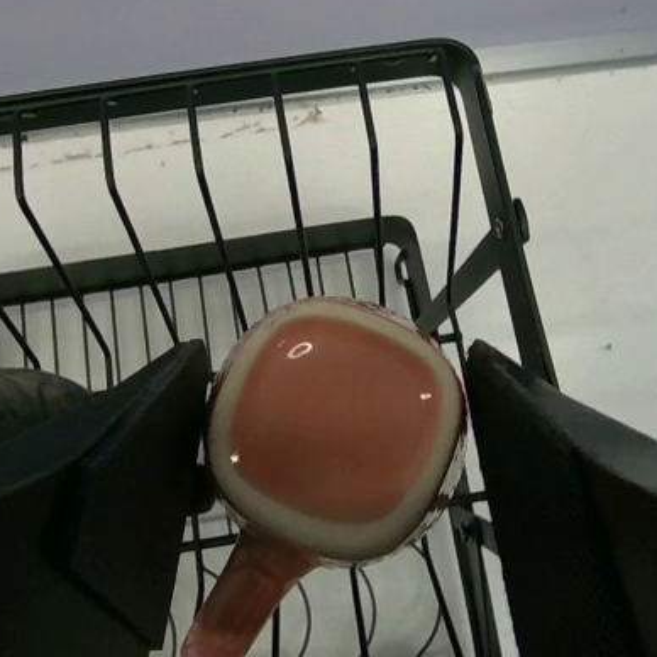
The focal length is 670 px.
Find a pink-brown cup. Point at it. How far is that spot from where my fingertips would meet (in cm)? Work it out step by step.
Where the fingertips would meet: pixel (332, 341), depth ≈ 14.9 cm
Pink-brown cup: pixel (334, 422), depth ≈ 11.9 cm
Ahead = object depth - fingertip depth = 11.9 - 14.9 = -3.0 cm
Right of the fingertips ≈ 0.1 cm
Down from the fingertips ≈ 1.1 cm
Straight-line distance = √(ahead² + right² + down²) = √((-3.0)² + 0.1² + 1.1²) = 3.2 cm
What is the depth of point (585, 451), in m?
0.09
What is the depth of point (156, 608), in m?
0.11
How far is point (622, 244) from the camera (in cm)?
43.1
